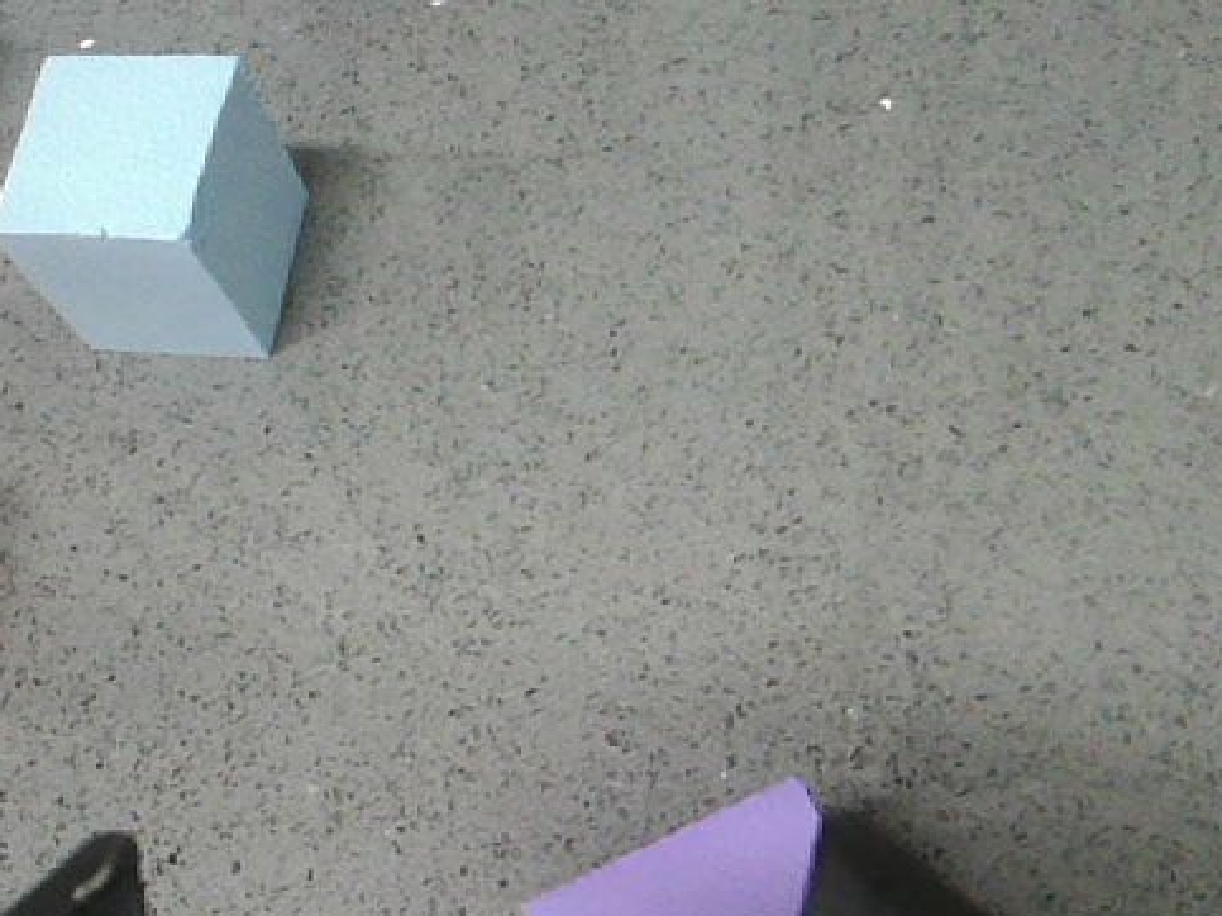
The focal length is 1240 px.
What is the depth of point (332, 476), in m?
0.36
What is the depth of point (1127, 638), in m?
0.30
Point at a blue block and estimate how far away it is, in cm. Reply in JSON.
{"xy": [153, 203], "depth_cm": 32.5}
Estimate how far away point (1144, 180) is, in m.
0.34
